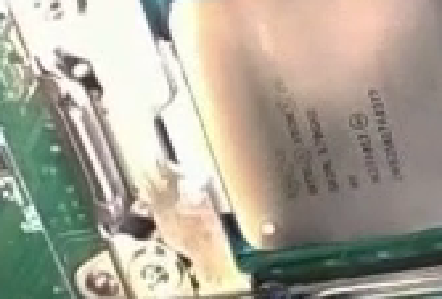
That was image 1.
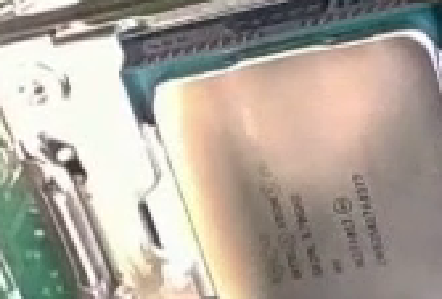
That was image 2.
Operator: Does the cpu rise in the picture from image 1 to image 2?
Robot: no
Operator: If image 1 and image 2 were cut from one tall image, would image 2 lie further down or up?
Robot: up
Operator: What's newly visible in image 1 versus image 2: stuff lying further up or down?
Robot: down
